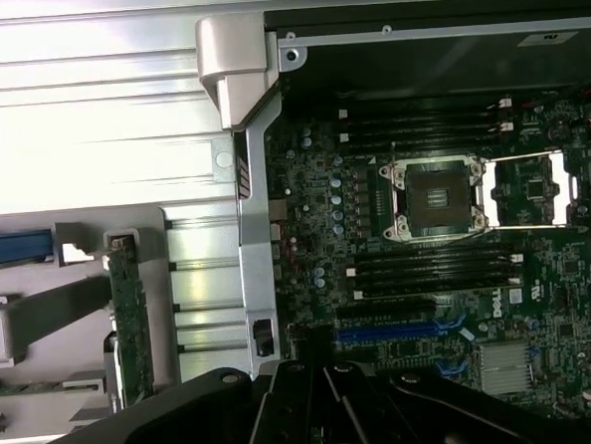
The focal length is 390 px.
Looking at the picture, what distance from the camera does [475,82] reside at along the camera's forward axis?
325 millimetres

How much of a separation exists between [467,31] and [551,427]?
0.638ft

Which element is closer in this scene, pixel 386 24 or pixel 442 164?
pixel 386 24

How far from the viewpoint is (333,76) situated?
10.80 inches

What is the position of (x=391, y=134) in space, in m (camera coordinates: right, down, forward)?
(0.085, -0.078, 0.351)

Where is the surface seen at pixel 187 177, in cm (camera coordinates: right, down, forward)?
(-10.1, -4.2, 36.6)

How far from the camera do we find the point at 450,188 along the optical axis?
35.4 centimetres

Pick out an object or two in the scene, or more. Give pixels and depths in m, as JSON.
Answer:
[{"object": "gpu", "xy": [130, 319], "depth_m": 0.308}, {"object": "open CPU socket", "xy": [440, 195], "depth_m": 0.355}]

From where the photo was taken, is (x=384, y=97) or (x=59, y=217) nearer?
(x=384, y=97)

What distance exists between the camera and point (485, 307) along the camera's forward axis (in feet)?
1.18

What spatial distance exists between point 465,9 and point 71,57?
0.34 meters

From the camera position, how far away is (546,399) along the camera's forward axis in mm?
364

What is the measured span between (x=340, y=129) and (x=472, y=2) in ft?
0.49

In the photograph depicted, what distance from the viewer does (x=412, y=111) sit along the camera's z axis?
0.35 m

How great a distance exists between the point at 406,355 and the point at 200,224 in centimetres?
22.6

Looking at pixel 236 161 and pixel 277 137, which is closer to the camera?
pixel 236 161

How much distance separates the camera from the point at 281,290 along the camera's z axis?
35.2 cm

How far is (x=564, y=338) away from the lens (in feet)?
1.19
